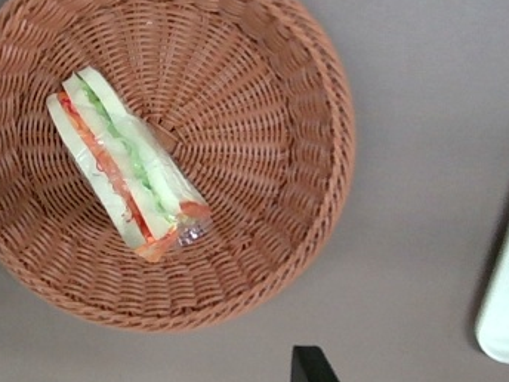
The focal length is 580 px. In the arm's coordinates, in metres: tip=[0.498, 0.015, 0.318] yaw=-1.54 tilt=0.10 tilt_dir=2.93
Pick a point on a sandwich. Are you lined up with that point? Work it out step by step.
Sandwich: at (154, 206)
Where the gripper would land: (157, 159)
Gap right in the image ≈ -0.002 m
Gap up in the image ≈ -0.025 m
Image right, in the arm's axes = (cos(yaw), sin(yaw)) = (cos(-1.54), sin(-1.54)) = (0.031, -1.000)
Image up, in the arm's axes = (-sin(yaw), cos(yaw)) = (1.000, 0.031)
Move = gap right × image right + gap up × image up = -0.002 × (0.031, -1.000) + (-0.025) × (1.000, 0.031) = (-0.025, 0.001) m
Goal = tip + move = (0.498, 0.015) + (-0.025, 0.001) = (0.473, 0.016) m
Distance to move = √((-0.025)² + 0.001²) = 0.025 m
Lined up (within 0.02 m)? 0.025 ≥ 0.02, so no
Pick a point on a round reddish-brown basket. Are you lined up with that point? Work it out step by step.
Round reddish-brown basket: at (210, 51)
Where the gripper would land: (157, 159)
Gap right in the image ≈ 0.039 m
Gap up in the image ≈ 0.065 m
Image right, in the arm's axes = (cos(yaw), sin(yaw)) = (cos(-1.54), sin(-1.54)) = (0.031, -1.000)
Image up, in the arm's axes = (-sin(yaw), cos(yaw)) = (1.000, 0.031)
Move = gap right × image right + gap up × image up = 0.039 × (0.031, -1.000) + 0.065 × (1.000, 0.031) = (0.066, -0.037) m
Goal = tip + move = (0.498, 0.015) + (0.066, -0.037) = (0.564, -0.022) m
Distance to move = √(0.066² + (-0.037)²) = 0.076 m
Lined up (within 0.02 m)? 0.076 ≥ 0.02, so no
